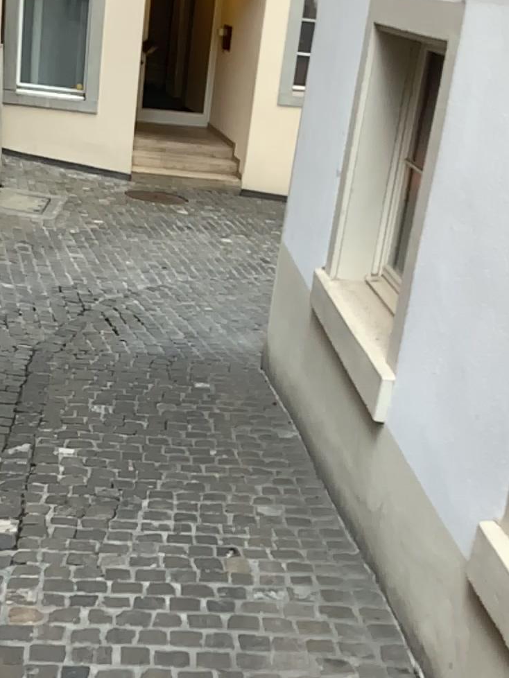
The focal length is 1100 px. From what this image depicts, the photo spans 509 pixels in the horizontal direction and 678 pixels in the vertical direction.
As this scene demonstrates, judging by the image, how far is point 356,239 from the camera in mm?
4929

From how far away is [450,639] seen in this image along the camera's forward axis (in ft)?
9.24

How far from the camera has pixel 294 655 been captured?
121 inches

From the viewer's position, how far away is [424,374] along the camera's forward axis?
332 centimetres

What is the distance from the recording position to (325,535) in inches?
156

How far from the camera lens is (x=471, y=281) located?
9.90ft

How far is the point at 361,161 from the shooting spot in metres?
4.86

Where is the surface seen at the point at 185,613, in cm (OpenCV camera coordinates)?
(-21, 82, 324)

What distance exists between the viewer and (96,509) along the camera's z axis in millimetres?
3967

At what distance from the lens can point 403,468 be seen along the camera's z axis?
3.43 meters
